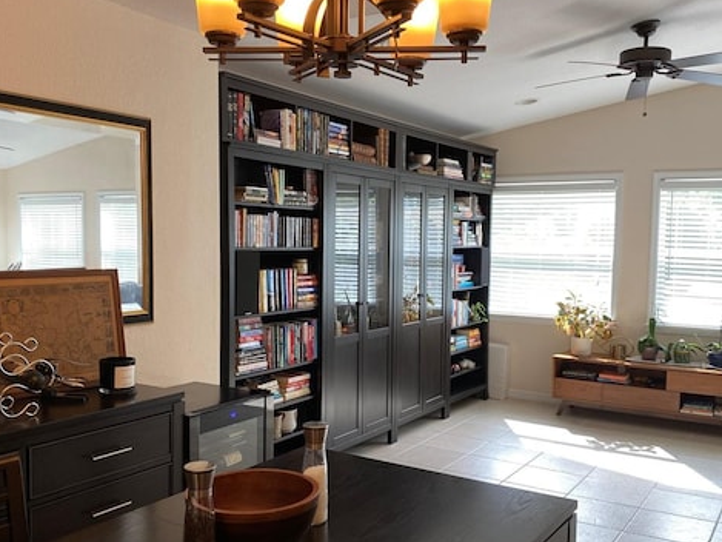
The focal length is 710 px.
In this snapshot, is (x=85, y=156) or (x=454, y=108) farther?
(x=454, y=108)

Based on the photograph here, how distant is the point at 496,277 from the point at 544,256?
507 millimetres

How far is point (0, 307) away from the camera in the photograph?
255 centimetres

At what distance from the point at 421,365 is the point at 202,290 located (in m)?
2.42

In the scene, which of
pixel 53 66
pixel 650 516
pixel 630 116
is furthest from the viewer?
pixel 630 116

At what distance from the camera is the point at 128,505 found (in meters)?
2.50

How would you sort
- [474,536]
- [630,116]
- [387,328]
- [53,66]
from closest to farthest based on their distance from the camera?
[474,536] < [53,66] < [387,328] < [630,116]

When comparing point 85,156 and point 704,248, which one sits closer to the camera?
point 85,156

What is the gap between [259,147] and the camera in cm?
385

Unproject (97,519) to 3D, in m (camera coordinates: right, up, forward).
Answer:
(-0.90, -0.85, 2.40)

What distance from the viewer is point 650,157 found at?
19.6 ft

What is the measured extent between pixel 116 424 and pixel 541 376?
187 inches

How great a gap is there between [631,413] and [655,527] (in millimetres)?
2472

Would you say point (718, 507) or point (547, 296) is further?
point (547, 296)

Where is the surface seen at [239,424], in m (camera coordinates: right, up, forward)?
(-0.53, -0.66, 3.05)

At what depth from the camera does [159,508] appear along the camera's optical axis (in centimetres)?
172

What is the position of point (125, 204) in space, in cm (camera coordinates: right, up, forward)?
(-101, 28, 306)

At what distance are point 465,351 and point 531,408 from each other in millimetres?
770

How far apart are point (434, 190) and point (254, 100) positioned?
1.85 m

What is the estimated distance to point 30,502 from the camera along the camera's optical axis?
7.12ft

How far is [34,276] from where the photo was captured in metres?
2.69

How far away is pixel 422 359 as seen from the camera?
5.48 metres

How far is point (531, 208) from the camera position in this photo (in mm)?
6563
